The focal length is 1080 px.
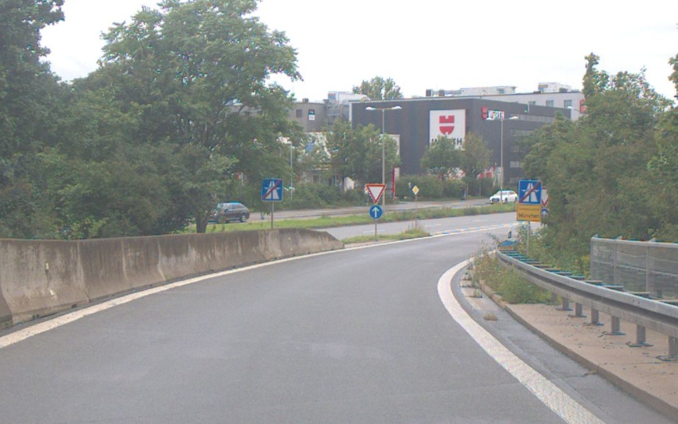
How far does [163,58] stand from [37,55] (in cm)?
2295

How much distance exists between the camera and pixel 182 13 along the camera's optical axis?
3976 cm

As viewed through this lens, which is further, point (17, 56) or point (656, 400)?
point (17, 56)

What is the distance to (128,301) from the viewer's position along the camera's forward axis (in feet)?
58.5

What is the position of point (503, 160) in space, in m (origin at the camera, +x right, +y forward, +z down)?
(6.11, 40.42, -1.81)

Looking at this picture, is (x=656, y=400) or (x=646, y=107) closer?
(x=656, y=400)

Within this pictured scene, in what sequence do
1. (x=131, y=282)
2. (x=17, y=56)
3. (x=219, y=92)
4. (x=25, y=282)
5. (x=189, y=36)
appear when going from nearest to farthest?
(x=25, y=282) < (x=17, y=56) < (x=131, y=282) < (x=189, y=36) < (x=219, y=92)

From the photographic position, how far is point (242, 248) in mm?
32858

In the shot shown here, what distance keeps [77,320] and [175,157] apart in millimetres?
19590

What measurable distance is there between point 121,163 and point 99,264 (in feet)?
43.9

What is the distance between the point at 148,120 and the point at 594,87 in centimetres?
1490

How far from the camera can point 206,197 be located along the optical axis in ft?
111

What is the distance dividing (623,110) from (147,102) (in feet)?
53.2

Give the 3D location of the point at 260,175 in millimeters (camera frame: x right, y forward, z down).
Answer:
(-3061, 41822, -1365)

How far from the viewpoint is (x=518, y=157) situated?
40.3 metres

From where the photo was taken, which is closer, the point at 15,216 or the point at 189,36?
the point at 15,216

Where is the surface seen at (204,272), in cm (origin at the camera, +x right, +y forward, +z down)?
(-330, 2631, 142)

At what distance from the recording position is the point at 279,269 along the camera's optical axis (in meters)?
29.4

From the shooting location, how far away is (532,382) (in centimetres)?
1047

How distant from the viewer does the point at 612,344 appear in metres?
12.6

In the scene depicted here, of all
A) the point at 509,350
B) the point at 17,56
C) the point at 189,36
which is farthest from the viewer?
the point at 189,36

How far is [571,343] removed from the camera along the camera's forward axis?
514 inches

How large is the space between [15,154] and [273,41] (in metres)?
23.3
